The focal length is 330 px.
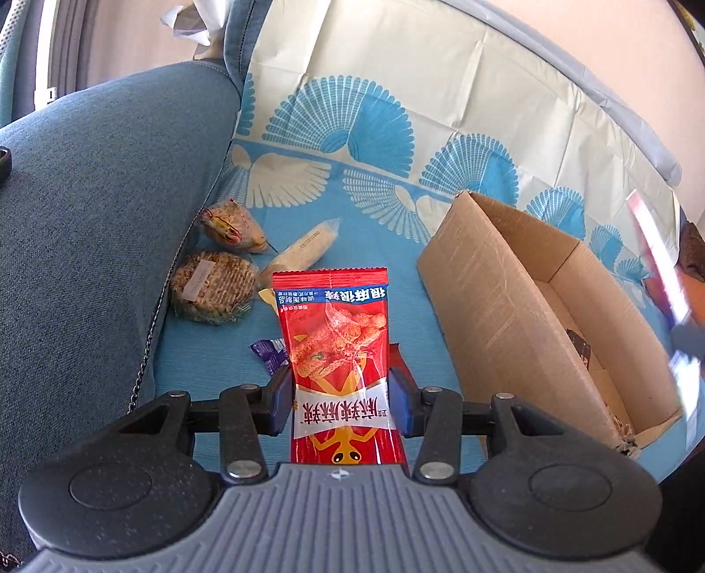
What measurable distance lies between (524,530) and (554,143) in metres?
0.851

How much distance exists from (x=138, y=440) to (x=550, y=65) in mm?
914

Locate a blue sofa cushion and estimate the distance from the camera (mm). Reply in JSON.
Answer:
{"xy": [101, 220], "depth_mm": 131}

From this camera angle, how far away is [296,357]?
0.497 ft

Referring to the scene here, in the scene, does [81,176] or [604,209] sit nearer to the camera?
[81,176]

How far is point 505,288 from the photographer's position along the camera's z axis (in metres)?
0.280

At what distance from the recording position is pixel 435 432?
7.4cm

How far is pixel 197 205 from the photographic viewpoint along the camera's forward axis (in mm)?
311

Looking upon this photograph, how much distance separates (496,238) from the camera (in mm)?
300

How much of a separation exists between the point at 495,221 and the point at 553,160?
43.8cm

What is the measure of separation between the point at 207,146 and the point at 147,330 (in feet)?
0.680

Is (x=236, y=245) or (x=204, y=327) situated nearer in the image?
(x=204, y=327)

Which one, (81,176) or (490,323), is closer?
(81,176)

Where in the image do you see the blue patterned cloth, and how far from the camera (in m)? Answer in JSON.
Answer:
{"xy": [374, 247], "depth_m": 0.456}

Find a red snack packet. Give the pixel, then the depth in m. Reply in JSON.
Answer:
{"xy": [337, 334], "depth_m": 0.157}

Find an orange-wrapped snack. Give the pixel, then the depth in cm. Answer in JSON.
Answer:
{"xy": [233, 227], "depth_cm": 30.5}

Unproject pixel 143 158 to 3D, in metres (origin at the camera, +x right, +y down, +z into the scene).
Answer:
(-0.136, -0.093, 0.179)

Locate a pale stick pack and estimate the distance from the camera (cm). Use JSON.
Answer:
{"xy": [303, 251], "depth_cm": 32.7}

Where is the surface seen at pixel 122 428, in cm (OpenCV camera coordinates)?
(-5.8, 3.5, 6.6)

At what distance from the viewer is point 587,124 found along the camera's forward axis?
0.593 meters

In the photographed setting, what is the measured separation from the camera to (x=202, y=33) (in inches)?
16.60

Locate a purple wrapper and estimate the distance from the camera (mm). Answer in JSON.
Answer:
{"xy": [269, 353], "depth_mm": 262}

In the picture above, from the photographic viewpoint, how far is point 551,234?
43.8 centimetres
